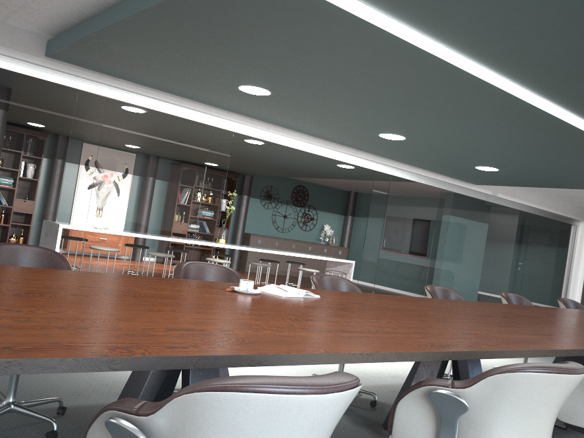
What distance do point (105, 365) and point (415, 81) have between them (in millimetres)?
2850

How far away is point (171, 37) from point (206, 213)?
7.73ft

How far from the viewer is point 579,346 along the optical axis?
2.60 m

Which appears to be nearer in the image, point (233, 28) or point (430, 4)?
point (430, 4)

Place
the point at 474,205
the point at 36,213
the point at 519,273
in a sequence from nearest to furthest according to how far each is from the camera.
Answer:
the point at 36,213
the point at 474,205
the point at 519,273

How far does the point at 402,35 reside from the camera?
9.09ft

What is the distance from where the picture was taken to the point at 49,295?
5.92 ft

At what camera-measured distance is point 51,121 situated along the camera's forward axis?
462 centimetres

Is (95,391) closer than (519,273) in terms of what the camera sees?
Yes

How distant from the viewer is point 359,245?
47.3ft

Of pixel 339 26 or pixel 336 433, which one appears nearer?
pixel 339 26

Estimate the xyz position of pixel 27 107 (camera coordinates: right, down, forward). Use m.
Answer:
(-2.03, -0.85, 4.51)

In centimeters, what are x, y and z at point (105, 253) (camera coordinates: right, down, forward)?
(-158, 30, 498)

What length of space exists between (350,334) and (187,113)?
3.82m

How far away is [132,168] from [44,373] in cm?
412

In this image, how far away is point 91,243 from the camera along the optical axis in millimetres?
4898

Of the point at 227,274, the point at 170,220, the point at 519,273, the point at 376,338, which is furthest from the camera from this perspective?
the point at 519,273

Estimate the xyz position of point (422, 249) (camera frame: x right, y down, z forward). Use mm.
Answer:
(1699, 395, 7587)

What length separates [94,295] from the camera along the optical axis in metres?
1.94

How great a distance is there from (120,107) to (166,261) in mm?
1413

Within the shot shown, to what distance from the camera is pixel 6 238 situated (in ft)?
14.7

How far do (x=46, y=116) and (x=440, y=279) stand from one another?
5.36 meters

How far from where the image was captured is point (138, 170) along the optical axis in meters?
5.10
